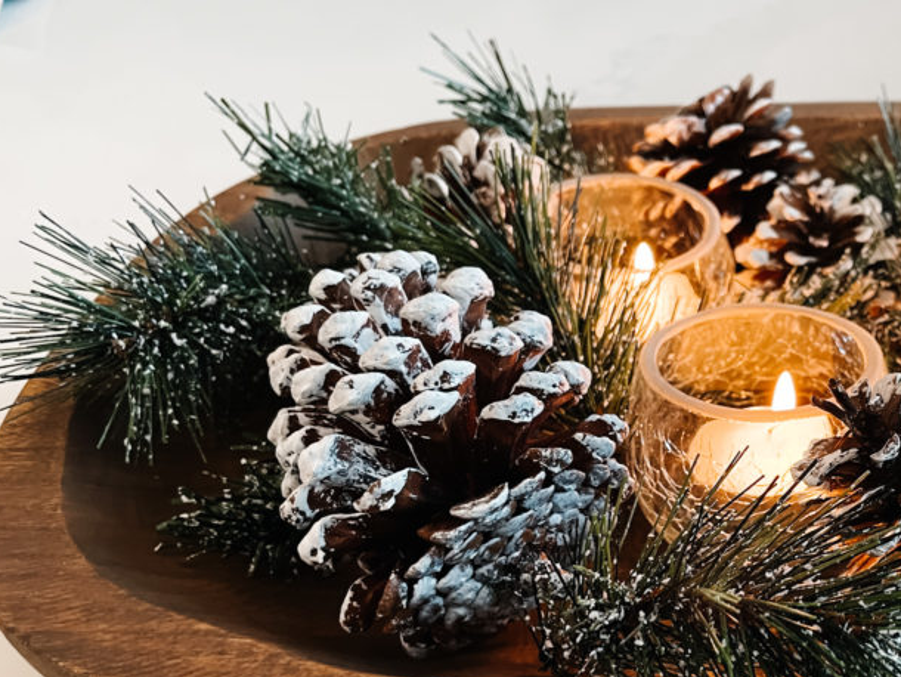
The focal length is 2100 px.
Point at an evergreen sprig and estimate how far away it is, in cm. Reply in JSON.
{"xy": [793, 636], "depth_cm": 53.2}
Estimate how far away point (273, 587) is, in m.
0.64
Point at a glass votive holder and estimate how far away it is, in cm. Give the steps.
Position in the image: (737, 401)
Edge pixels: (631, 470), (850, 322)
Apparent size = sqrt((850 - 631)^2 + (470 - 322)^2) = 264 px
Actual size: about 7.7 cm
Depth = focal length * actual size / apparent size = 2100 * 7.7 / 264 = 61.2 cm
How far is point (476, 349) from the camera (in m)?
0.59
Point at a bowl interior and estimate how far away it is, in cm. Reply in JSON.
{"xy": [507, 658], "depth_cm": 60.8}
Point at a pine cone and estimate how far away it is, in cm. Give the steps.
Position in the image: (432, 448)
Edge pixels: (368, 254), (489, 633)
Apparent size = sqrt((489 - 368)^2 + (633 - 254)^2) = 398 px
Actual size: about 11.1 cm
Depth = focal length * actual size / apparent size = 2100 * 11.1 / 398 = 58.6 cm
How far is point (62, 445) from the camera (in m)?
0.65
